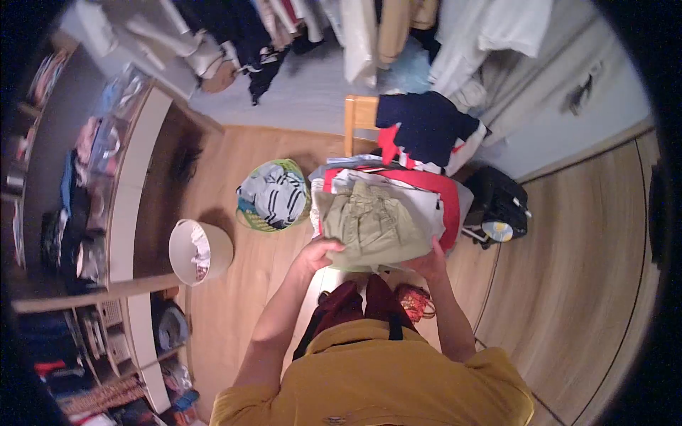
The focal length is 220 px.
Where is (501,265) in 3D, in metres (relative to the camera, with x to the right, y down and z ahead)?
(1.011, 0.310, 0.998)

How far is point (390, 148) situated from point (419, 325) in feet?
3.51

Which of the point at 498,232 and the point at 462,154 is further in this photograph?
the point at 498,232

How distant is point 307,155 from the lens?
134.6 centimetres

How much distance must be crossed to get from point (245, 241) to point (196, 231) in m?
0.35

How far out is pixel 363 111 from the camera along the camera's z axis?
0.55 m

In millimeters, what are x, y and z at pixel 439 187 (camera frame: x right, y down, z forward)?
(349, -89, 660)

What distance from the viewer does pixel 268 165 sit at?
112.0 centimetres

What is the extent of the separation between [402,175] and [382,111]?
0.763 ft

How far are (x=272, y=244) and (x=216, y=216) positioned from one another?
49.6 cm

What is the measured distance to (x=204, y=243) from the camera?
4.069 feet

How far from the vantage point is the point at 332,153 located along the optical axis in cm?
133.7

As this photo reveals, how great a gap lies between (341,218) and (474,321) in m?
1.30

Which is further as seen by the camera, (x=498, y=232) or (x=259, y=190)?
(x=259, y=190)

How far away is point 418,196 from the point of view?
63.4cm

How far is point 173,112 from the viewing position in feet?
3.35

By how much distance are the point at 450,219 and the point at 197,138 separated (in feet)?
5.31

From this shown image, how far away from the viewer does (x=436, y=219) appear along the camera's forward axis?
2.075 ft

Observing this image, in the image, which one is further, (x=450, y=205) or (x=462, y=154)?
(x=450, y=205)

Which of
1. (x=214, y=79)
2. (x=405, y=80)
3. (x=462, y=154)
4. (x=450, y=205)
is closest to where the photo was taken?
(x=462, y=154)

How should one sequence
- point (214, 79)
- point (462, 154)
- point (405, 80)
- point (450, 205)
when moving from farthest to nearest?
point (214, 79) > point (405, 80) > point (450, 205) > point (462, 154)

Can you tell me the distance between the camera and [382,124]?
0.55 metres

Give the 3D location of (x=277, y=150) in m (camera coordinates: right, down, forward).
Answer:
(-0.373, -0.422, 1.373)
